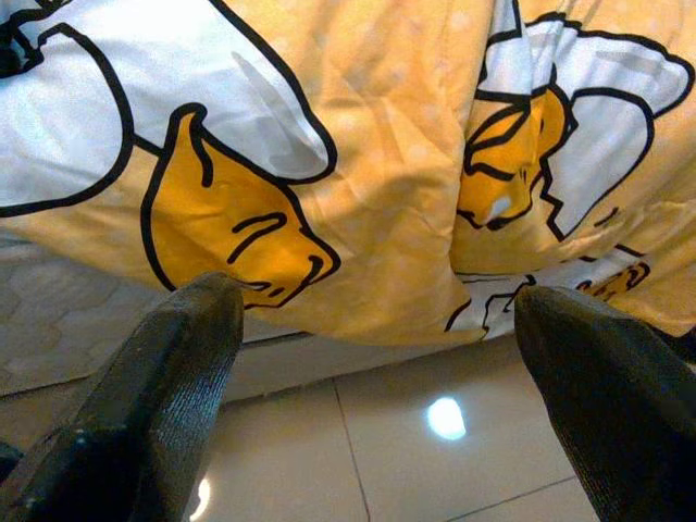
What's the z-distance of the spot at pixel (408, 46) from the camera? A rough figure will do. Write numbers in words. Twenty-six centimetres.
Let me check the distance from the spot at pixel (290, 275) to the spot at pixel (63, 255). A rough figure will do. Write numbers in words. Fifteen centimetres.
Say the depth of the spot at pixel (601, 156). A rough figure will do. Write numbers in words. Thirty-five centimetres.
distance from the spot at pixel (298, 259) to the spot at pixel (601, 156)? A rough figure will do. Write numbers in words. Twenty-five centimetres.
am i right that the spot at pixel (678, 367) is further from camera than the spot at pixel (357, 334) No.
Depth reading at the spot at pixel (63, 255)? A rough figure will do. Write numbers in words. Twenty-eight centimetres.
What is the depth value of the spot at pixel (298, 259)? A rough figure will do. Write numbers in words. Thirty-three centimetres.
